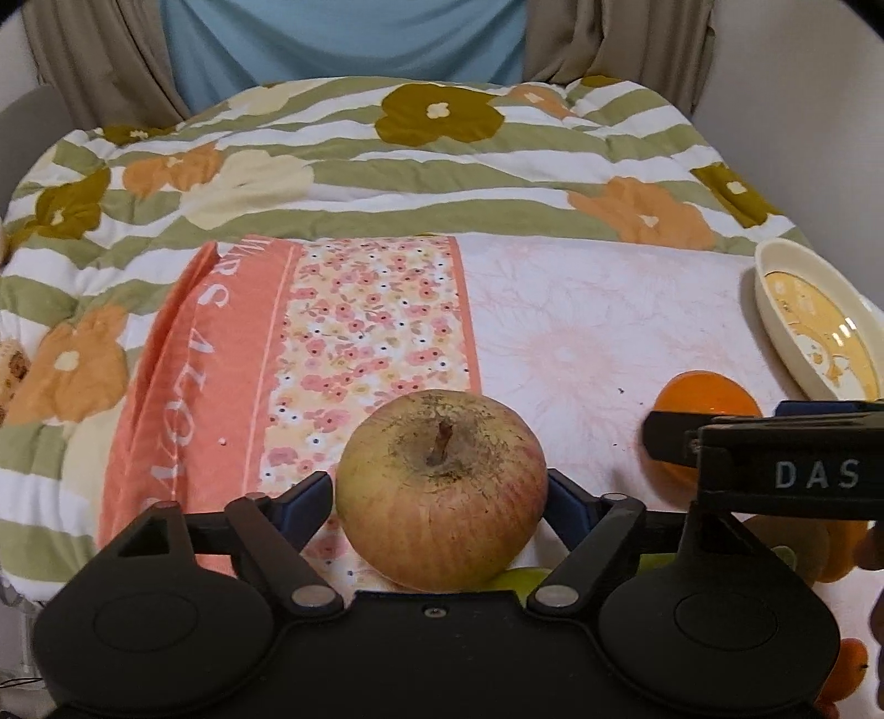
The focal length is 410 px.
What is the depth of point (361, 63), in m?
1.010
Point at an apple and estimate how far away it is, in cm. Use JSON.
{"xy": [441, 490], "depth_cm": 11.0}
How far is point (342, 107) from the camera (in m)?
0.755
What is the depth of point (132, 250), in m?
0.564
